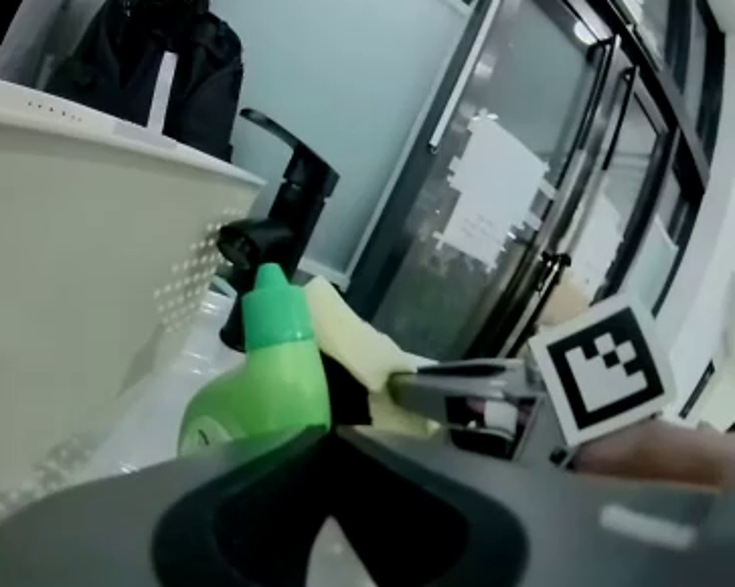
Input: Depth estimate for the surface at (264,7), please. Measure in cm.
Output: 72.9 centimeters.
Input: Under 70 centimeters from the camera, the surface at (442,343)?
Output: No.
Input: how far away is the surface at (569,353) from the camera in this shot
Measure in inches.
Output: 6.0 inches.
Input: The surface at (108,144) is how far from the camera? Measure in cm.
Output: 5.7 centimeters.
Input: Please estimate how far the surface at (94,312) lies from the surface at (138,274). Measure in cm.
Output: 2.4 centimeters.
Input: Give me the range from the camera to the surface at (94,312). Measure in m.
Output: 0.083 meters.
